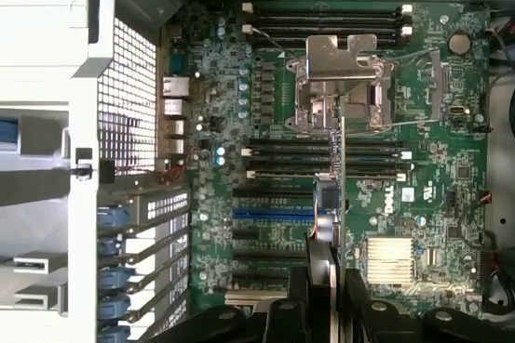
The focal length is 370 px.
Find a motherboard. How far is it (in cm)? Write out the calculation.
Location: (233, 163)
Opposite edges: (189, 153), (485, 159)
Size in pixels = sqrt((485 - 189)^2 + (159 - 153)^2) = 296 px
Actual size ≈ 28.3 cm
Distance = focal length * actual size / size in pixels = 370 * 28.3 / 296 = 35.4 cm
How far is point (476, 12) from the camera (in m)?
0.34
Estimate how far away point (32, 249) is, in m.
0.38
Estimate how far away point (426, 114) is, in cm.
34.6
